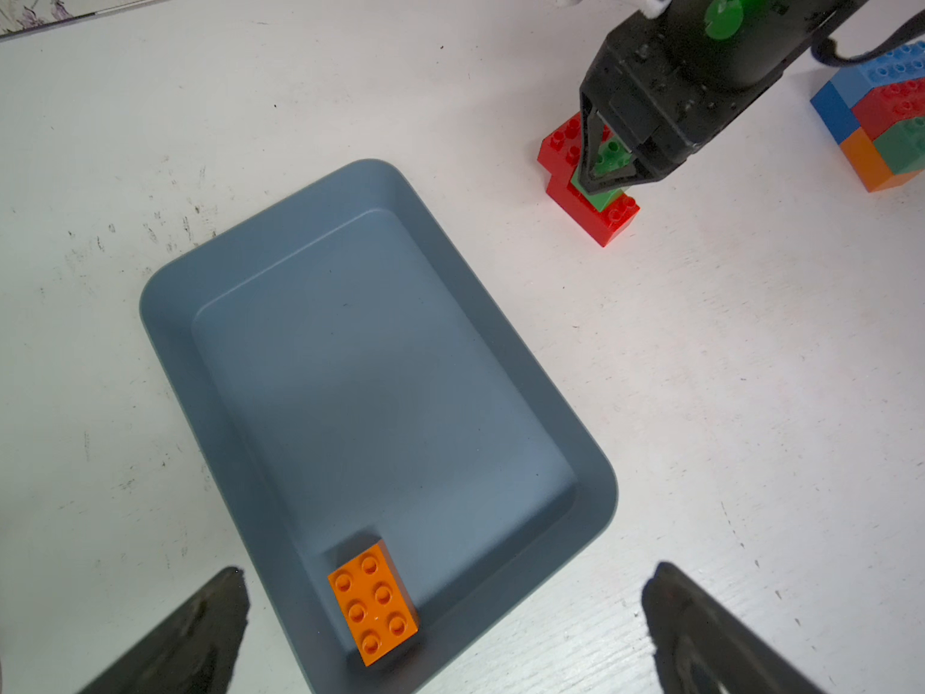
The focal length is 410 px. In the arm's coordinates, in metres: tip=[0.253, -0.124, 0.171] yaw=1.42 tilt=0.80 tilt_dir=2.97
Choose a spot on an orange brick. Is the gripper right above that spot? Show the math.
Orange brick: pixel (378, 608)
Going straight down, the gripper lands at: (446, 534)
Offset right in the picture ≈ -0.037 m
Offset up in the picture ≈ -0.033 m
Picture right, in the arm's axes = (cos(yaw), sin(yaw)) = (cos(1.42), sin(1.42)) = (0.150, 0.989)
Picture up, in the arm's axes = (-sin(yaw), cos(yaw)) = (-0.989, 0.150)
Move = offset right × picture right + offset up × picture up = -0.037 × (0.150, 0.989) + (-0.033) × (-0.989, 0.150) = (0.027, -0.042) m
Goal = tip + move = (0.253, -0.124) + (0.027, -0.042) = (0.280, -0.166) m
Length of the move = √(0.027² + (-0.042)²) = 0.050 m
Lined up (within 0.02 m)? 0.050 ≥ 0.02, so no
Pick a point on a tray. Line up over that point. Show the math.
Tray: pixel (378, 415)
Going straight down, the gripper lands at: (446, 534)
Offset right in the picture ≈ -0.045 m
Offset up in the picture ≈ 0.070 m
Picture right, in the arm's axes = (cos(yaw), sin(yaw)) = (cos(1.42), sin(1.42)) = (0.150, 0.989)
Picture up, in the arm's axes = (-sin(yaw), cos(yaw)) = (-0.989, 0.150)
Move = offset right × picture right + offset up × picture up = -0.045 × (0.150, 0.989) + 0.070 × (-0.989, 0.150) = (-0.076, -0.034) m
Goal = tip + move = (0.253, -0.124) + (-0.076, -0.034) = (0.177, -0.158) m
Length of the move = √((-0.076)² + (-0.034)²) = 0.083 m
Lined up before moving (within 0.02 m)? 0.083 ≥ 0.02, so no
